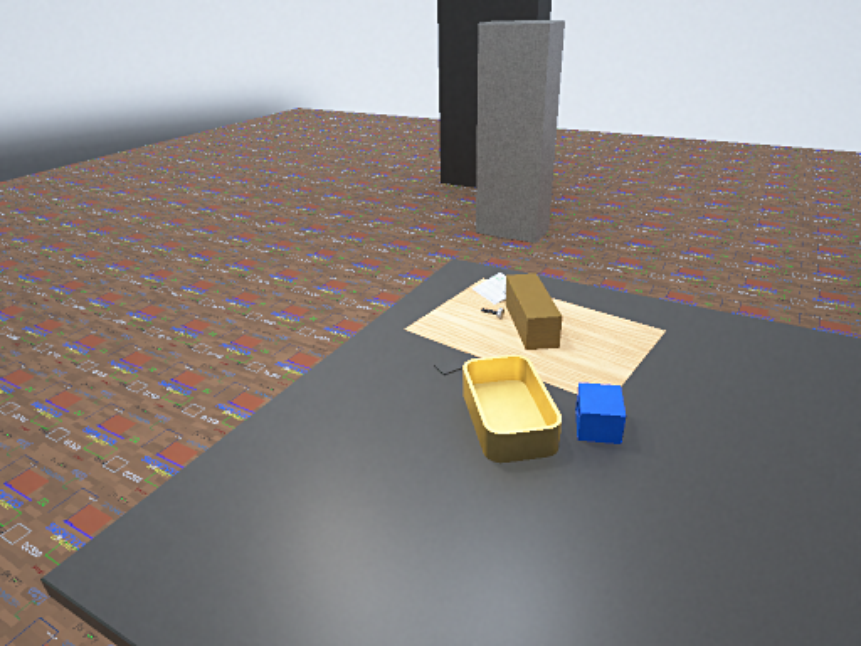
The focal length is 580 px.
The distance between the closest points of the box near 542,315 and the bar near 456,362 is 8 centimeters.
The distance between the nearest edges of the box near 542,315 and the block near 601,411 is 15 centimeters.
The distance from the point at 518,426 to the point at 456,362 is 17 centimeters.
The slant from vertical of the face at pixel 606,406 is 89 degrees.
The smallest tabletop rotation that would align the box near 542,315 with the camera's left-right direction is 84 degrees.
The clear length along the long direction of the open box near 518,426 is 15 centimeters.
